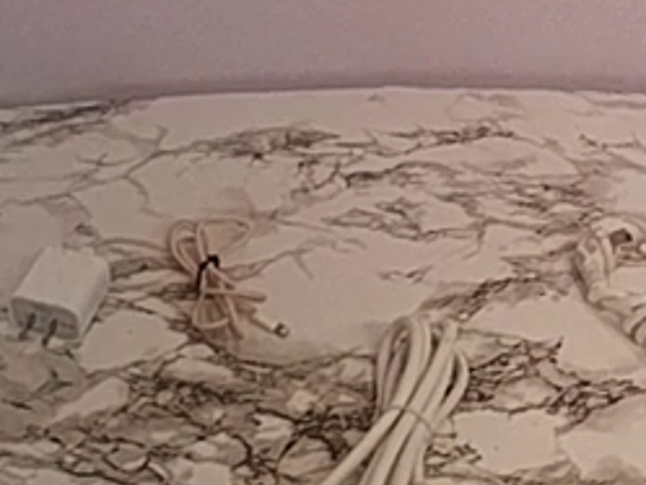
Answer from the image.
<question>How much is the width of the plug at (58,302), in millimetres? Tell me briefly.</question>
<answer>42mm</answer>
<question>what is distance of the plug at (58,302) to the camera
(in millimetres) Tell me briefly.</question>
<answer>Depth: 447mm.</answer>
